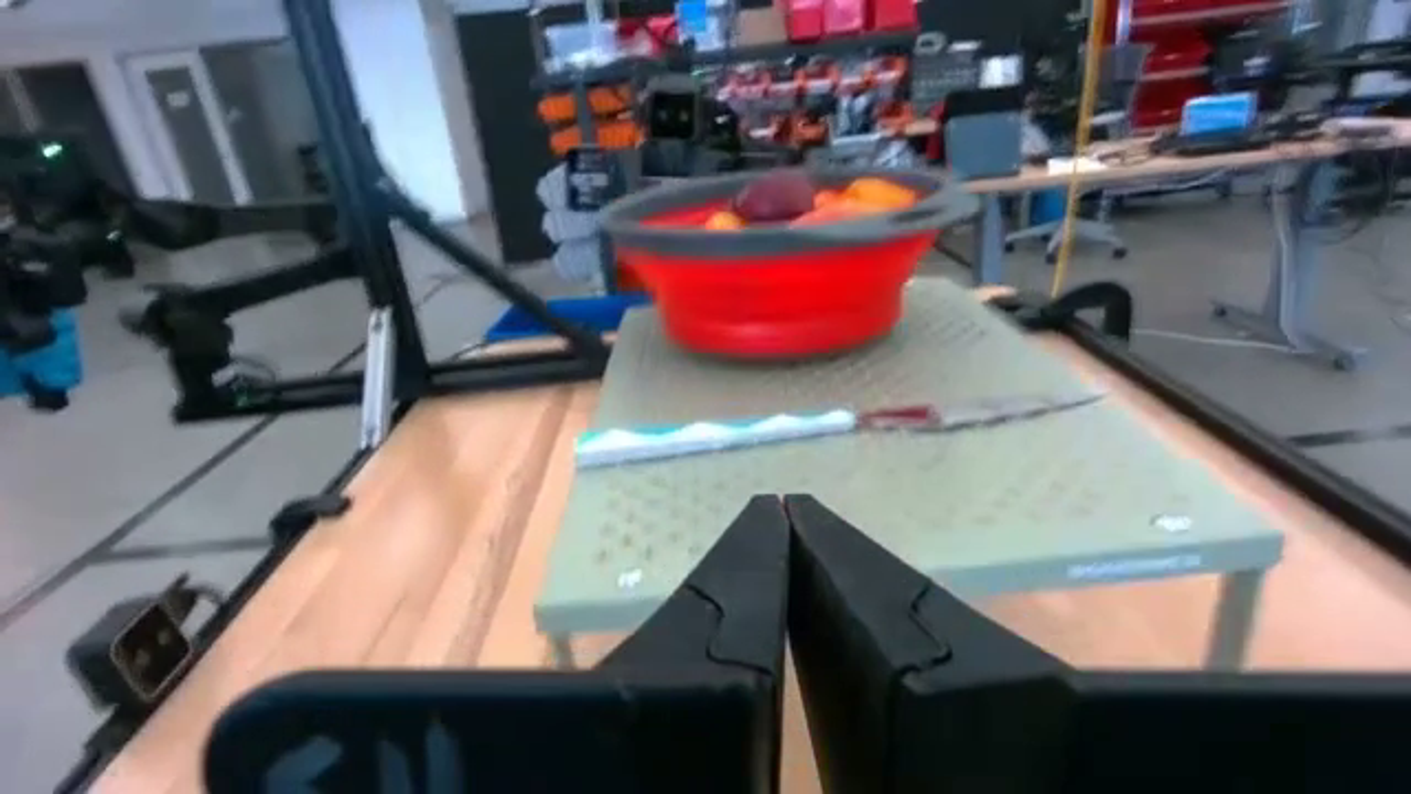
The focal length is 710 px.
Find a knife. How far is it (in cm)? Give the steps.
Position in the image: (625, 444)
Endpoints: (577, 451), (1101, 397)
Size in pixels = sqrt((1101 - 577)**2 + (451 - 397)**2) = 527 px
Physical size ~ 22.1 cm
Depth = focal length * physical size / size in pixels = 710 * 22.1 / 527 = 29.8 cm
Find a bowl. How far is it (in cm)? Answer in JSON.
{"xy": [777, 290], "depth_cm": 32.9}
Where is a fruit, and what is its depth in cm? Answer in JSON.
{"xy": [777, 197], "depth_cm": 38.1}
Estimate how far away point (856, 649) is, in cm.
6.7
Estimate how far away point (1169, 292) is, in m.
3.428
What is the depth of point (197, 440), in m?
3.001
